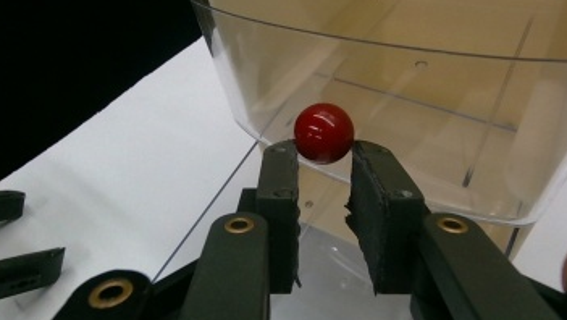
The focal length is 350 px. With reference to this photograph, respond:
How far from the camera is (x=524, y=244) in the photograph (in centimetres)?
20.0

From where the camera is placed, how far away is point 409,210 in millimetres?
73

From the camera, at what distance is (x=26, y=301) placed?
0.243 m

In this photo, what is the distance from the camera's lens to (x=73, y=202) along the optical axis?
29.6 cm

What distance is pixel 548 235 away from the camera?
0.659 feet

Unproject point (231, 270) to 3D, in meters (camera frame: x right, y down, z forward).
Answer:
(-0.008, 0.018, 0.058)

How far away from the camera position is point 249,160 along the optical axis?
0.950 ft

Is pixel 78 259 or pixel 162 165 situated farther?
pixel 162 165

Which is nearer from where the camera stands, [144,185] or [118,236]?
[118,236]

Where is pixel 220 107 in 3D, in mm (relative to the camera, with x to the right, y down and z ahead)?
(-62, -52, 346)

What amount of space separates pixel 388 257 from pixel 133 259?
0.718ft

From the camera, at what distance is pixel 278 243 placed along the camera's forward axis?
7.6cm

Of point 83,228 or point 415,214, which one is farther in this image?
point 83,228

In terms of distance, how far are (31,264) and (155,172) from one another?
10.6 cm

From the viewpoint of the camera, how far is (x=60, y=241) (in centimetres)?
27.1

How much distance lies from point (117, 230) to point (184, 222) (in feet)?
0.174

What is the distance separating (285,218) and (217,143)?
24.6cm
